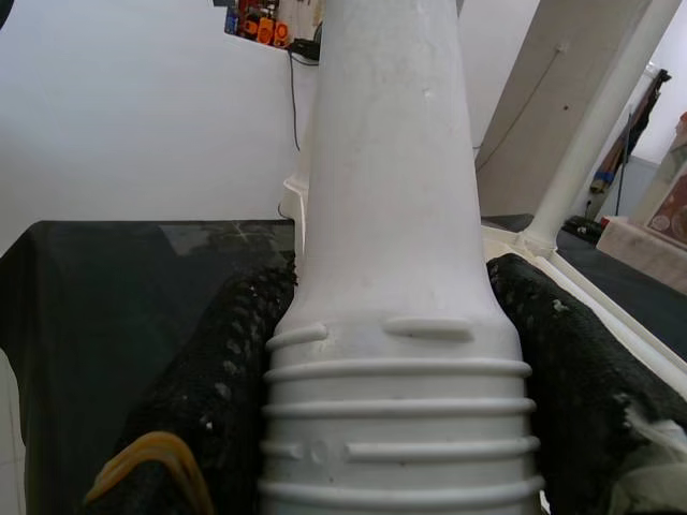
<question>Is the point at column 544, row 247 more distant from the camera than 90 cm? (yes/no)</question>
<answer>No.</answer>
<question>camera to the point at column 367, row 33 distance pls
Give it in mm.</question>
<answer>The depth is 84 mm.</answer>
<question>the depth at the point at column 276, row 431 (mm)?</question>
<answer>The camera is 66 mm from the point at column 276, row 431.</answer>
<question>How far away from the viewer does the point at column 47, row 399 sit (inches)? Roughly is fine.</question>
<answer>It's roughly 10 in from the lens.</answer>
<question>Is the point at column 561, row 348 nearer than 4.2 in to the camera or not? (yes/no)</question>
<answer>Yes.</answer>
